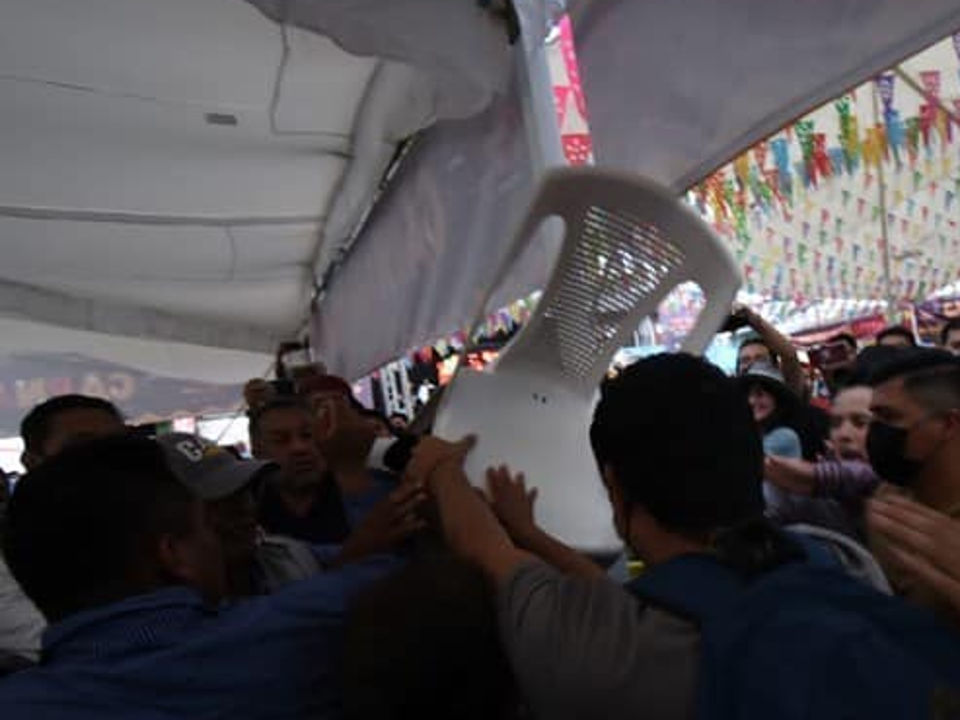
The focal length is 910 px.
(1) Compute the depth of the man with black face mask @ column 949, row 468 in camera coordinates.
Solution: Close to 196.2 cm.
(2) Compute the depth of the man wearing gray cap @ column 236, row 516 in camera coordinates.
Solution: Close to 191.9 cm.
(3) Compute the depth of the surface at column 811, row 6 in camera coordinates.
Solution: Close to 175.7 cm.
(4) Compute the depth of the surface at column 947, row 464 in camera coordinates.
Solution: Close to 196.2 cm.
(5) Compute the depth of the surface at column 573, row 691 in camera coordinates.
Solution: Close to 116.0 cm.
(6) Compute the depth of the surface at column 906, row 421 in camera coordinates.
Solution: Close to 197.7 cm.
